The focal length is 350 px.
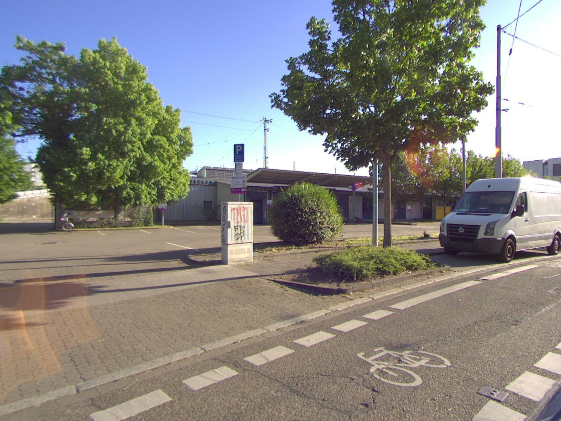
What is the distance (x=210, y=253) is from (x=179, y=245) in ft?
13.2

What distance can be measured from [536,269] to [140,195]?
77.4 ft

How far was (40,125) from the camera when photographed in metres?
26.1

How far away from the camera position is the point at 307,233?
12.0 metres

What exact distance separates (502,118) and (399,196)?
24284mm

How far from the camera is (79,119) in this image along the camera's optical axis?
1032 inches

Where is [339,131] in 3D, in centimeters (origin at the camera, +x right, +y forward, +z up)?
(129, 751, 167)

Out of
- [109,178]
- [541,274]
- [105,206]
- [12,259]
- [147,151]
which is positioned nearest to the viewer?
[541,274]

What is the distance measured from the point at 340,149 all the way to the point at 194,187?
3202 centimetres

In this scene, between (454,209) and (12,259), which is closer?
(12,259)

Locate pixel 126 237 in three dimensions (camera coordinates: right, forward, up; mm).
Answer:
(-7881, 18272, -1329)

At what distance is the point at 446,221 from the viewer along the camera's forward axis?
10785 millimetres

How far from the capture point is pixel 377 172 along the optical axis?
132 ft

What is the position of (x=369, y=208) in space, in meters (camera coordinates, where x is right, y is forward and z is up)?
(11.50, 44.30, 0.26)

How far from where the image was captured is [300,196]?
11.5m

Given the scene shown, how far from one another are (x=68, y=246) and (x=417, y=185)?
38.8 metres

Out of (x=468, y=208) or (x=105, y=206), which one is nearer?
(x=468, y=208)

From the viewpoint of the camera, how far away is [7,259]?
32.6 ft

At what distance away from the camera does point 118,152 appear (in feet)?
90.8

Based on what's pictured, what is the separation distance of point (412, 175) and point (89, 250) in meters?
39.1

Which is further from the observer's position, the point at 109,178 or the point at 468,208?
the point at 109,178

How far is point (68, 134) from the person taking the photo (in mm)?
28509

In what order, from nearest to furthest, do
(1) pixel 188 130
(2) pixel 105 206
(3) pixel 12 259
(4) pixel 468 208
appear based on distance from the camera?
(3) pixel 12 259
(4) pixel 468 208
(2) pixel 105 206
(1) pixel 188 130
